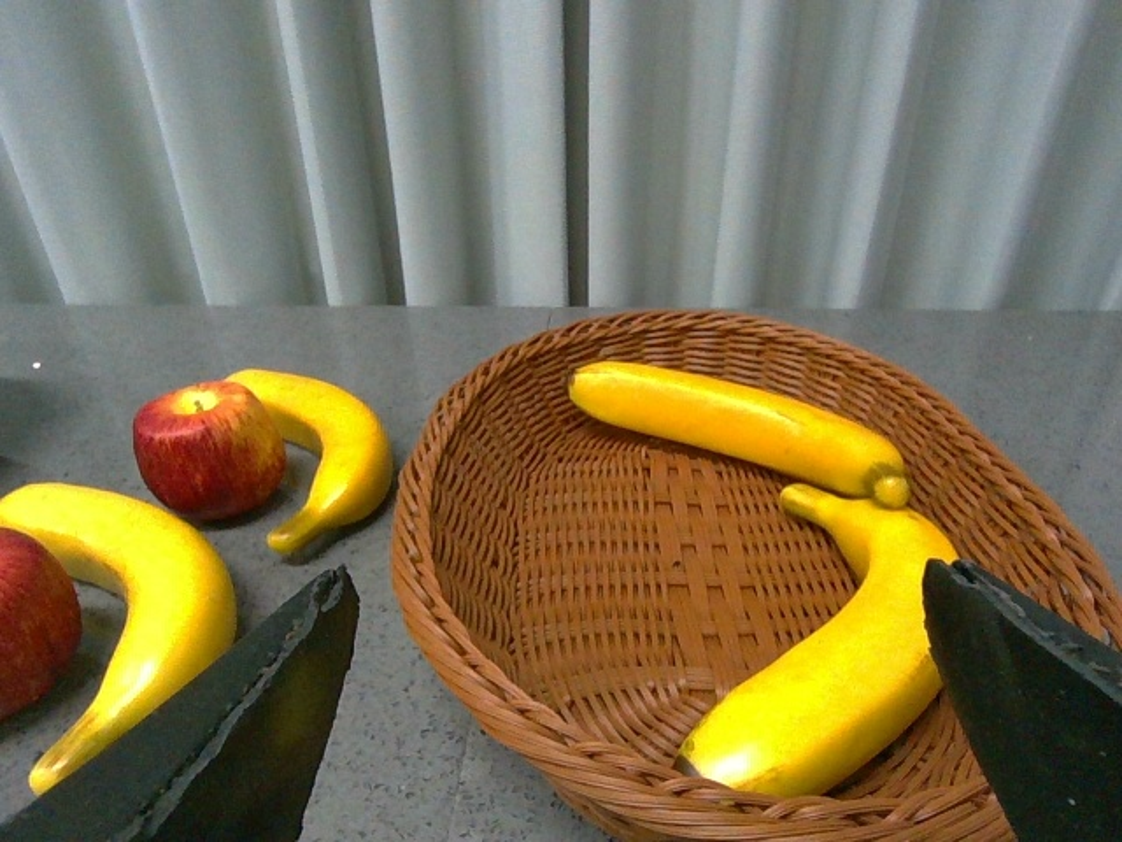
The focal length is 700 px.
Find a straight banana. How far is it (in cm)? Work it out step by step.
Pixel: (730, 421)
Edge pixels: (575, 372), (906, 473)
Span in the image = sqrt((906 - 575)^2 + (473 - 372)^2) = 346 px
Real span: about 17.8 cm
Depth = focal length * real span / span in the image = 700 * 17.8 / 346 = 36.0 cm
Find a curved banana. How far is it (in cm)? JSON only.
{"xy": [842, 677], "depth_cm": 21.7}
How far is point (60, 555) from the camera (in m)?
0.32
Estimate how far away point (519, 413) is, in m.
0.40
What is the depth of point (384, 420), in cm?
47.0
